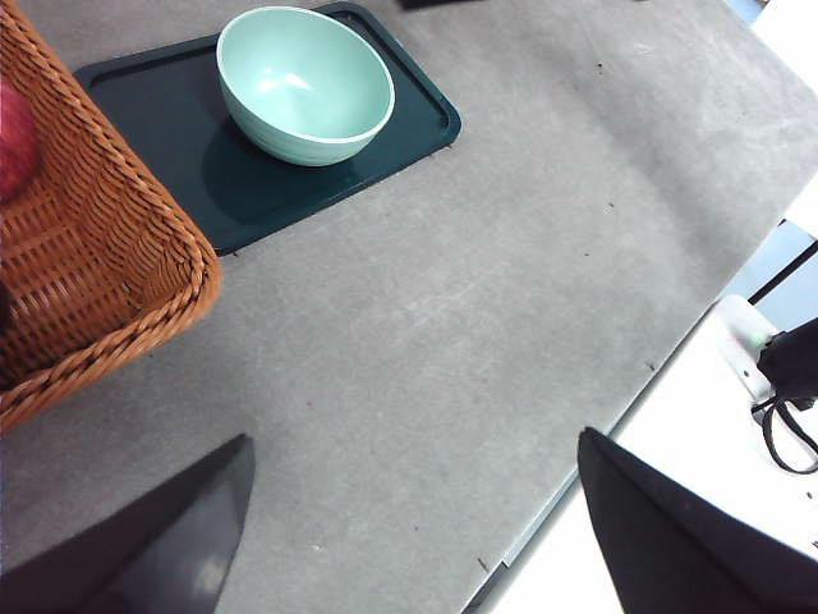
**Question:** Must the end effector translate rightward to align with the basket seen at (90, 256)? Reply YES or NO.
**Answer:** NO

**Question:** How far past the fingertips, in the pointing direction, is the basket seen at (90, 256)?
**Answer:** 219 millimetres

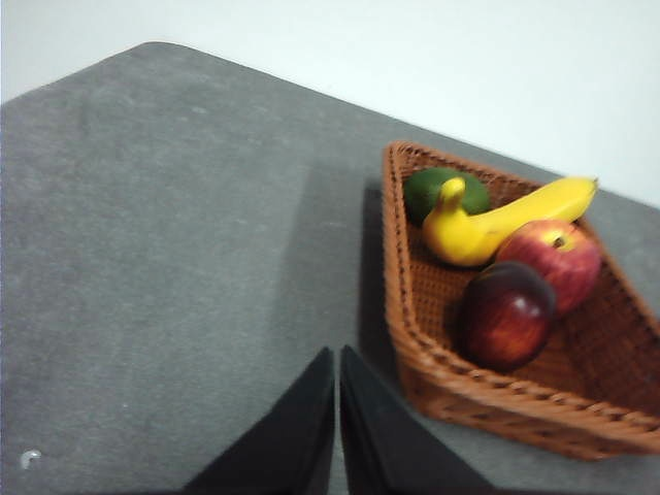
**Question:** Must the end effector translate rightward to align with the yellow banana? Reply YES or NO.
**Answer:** YES

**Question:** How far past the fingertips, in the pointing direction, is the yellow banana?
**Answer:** 254 millimetres

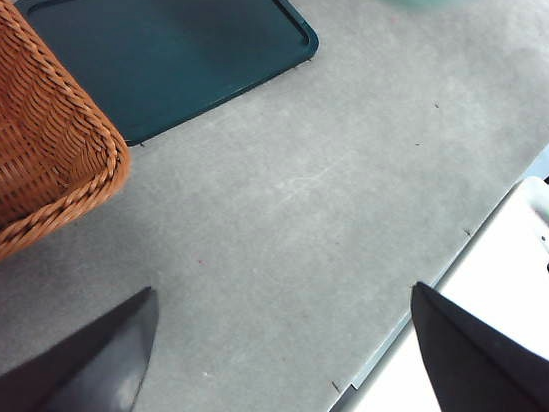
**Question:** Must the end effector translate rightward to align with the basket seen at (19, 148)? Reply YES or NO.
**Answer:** NO

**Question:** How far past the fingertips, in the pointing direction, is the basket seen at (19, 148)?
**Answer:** 215 millimetres

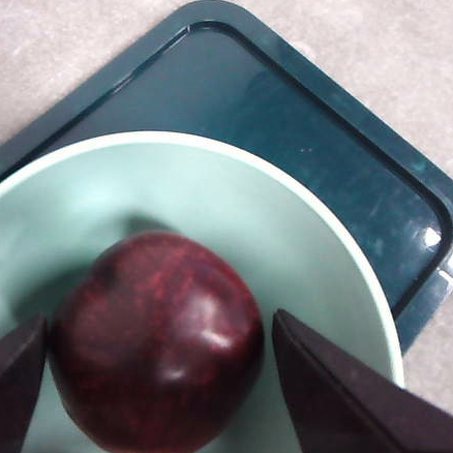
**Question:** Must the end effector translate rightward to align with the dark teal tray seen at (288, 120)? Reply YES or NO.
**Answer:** YES

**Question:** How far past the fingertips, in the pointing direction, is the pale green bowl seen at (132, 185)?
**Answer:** 39 millimetres

